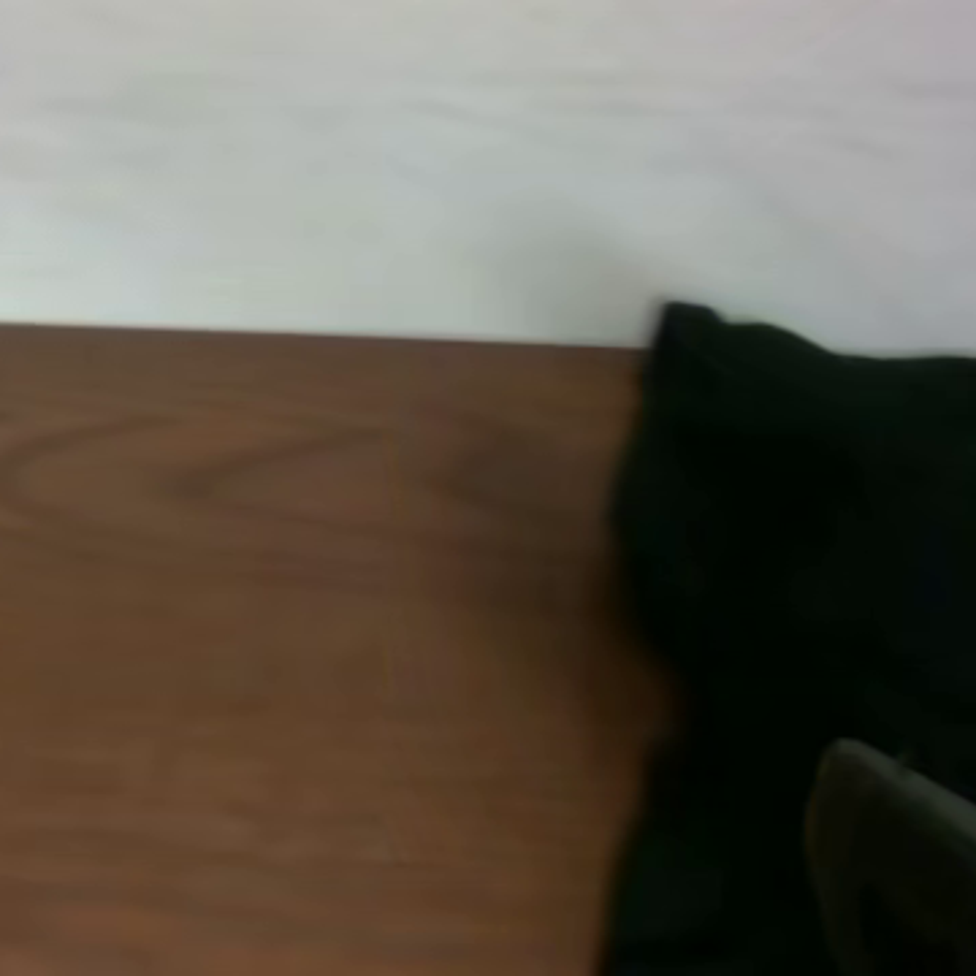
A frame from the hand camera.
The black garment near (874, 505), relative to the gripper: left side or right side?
right

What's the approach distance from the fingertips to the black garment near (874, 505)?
25.8 cm

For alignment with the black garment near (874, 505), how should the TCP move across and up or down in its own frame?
20.7 cm to the right / 8.9 cm down

